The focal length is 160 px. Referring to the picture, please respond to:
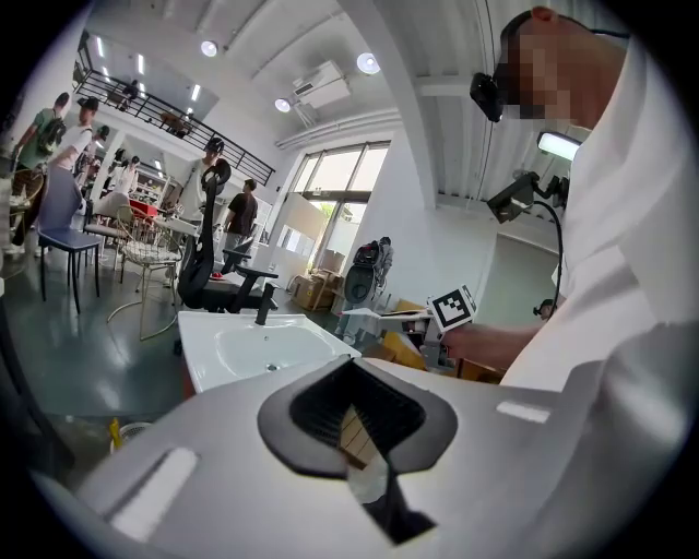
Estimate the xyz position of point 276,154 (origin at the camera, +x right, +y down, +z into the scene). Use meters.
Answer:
(-2.900, -4.910, 5.357)

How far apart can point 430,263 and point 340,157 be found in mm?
4382

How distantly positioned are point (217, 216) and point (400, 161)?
5.911m

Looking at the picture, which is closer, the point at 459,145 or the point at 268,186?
the point at 459,145

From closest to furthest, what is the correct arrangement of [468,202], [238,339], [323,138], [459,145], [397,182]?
1. [238,339]
2. [459,145]
3. [468,202]
4. [397,182]
5. [323,138]

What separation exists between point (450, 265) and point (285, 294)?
3.042m

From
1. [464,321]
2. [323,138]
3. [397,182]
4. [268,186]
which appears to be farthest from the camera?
[268,186]

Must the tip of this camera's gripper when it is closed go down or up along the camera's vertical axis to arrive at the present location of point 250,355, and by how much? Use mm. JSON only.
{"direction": "down", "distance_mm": 181}

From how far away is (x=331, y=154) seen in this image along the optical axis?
186.98 inches

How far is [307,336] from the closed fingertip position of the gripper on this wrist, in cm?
65.2

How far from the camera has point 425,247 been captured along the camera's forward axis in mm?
2656

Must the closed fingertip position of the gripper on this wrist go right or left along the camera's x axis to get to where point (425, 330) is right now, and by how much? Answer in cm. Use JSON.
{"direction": "right", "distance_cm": 13.7}

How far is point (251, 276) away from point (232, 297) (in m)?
0.182

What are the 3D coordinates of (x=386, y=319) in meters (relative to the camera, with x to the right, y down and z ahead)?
(0.077, 0.089, 0.337)

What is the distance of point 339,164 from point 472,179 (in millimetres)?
3951

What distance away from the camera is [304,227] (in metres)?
3.372

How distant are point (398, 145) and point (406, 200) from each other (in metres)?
1.650

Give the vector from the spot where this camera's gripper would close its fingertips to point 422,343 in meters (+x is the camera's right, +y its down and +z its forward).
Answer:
(0.140, 0.082, 0.198)

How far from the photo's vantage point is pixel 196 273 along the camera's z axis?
680 millimetres

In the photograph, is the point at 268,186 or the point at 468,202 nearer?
the point at 468,202

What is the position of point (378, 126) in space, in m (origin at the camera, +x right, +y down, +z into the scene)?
(0.766, -4.049, 3.448)

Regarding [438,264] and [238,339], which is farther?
[438,264]

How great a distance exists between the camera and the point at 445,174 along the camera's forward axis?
206.0cm

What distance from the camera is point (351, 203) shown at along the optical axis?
13.114 feet

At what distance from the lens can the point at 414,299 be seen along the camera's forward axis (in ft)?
8.559

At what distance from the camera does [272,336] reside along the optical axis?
0.584 meters

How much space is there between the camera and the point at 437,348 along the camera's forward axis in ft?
0.887
